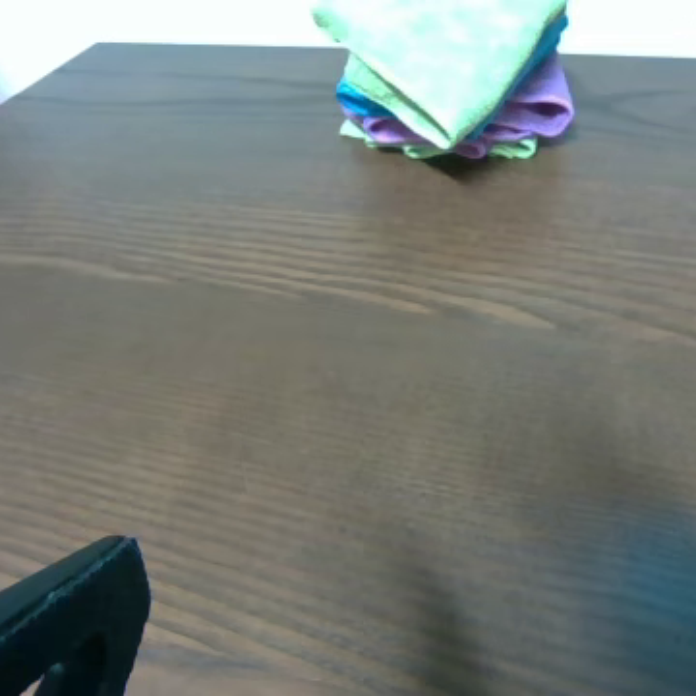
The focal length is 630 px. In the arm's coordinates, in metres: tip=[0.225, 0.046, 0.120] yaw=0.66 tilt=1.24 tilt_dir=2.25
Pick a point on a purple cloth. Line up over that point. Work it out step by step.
Purple cloth: at (534, 115)
Where the gripper would land: below the picture
Gap right in the picture ≈ 0.064 m
Gap up in the picture ≈ 0.369 m
Picture right, in the arm's axes = (cos(yaw), sin(yaw)) = (cos(0.66), sin(0.66)) = (0.790, 0.613)
Picture up, in the arm's axes = (-sin(yaw), cos(yaw)) = (-0.613, 0.790)
Move = gap right × picture right + gap up × picture up = 0.064 × (0.790, 0.613) + 0.369 × (-0.613, 0.790) = (-0.176, 0.331) m
Target = tip + move = (0.225, 0.046) + (-0.176, 0.331) = (0.049, 0.377) m
Length of the move = √((-0.176)² + 0.331²) = 0.375 m
Lined up to begin with (within 0.02 m)? 0.375 ≥ 0.02, so no
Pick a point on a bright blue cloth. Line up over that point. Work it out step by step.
Bright blue cloth: at (354, 99)
Where the gripper would land: below the picture
Gap right in the picture ≈ -0.057 m
Gap up in the picture ≈ 0.376 m
Picture right, in the arm's axes = (cos(yaw), sin(yaw)) = (cos(0.66), sin(0.66)) = (0.790, 0.613)
Picture up, in the arm's axes = (-sin(yaw), cos(yaw)) = (-0.613, 0.790)
Move = gap right × picture right + gap up × picture up = -0.057 × (0.790, 0.613) + 0.376 × (-0.613, 0.790) = (-0.276, 0.262) m
Target = tip + move = (0.225, 0.046) + (-0.276, 0.262) = (-0.051, 0.308) m
Length of the move = √((-0.276)² + 0.262²) = 0.381 m
Lined up to begin with (within 0.02 m)? 0.381 ≥ 0.02, so no
